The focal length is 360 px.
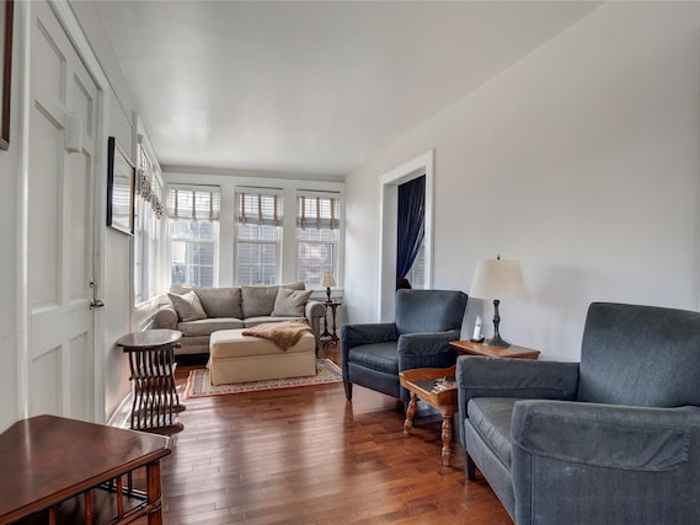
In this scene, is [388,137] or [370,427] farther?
[388,137]

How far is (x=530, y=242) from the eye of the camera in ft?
8.49

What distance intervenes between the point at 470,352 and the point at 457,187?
156 centimetres

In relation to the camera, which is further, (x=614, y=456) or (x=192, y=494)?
(x=192, y=494)

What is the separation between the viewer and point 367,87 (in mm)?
3031

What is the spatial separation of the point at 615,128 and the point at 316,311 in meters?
3.79

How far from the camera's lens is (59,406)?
1.65 metres

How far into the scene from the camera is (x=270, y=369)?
3.70 meters

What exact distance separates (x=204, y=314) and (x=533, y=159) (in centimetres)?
427

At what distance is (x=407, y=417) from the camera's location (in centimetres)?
259

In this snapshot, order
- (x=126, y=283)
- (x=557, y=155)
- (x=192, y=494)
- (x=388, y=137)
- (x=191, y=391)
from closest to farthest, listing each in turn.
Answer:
(x=192, y=494)
(x=557, y=155)
(x=126, y=283)
(x=191, y=391)
(x=388, y=137)

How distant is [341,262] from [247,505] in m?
4.67

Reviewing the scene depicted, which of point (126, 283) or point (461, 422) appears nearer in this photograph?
point (461, 422)

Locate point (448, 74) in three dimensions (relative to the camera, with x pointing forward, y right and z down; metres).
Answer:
(2.83, 0.76, -1.46)

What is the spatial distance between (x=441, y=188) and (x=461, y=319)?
1321 mm

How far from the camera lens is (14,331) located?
3.79 feet

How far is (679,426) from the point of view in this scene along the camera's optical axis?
50.6 inches

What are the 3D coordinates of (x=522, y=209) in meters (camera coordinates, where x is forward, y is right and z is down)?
(2.67, 1.26, -0.38)

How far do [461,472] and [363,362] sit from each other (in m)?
1.13

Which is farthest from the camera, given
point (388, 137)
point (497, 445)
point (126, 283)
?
point (388, 137)

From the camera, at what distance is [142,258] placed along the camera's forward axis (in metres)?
3.76

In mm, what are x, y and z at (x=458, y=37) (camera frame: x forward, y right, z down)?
(2346, 696, -1445)

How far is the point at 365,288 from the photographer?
17.3 ft
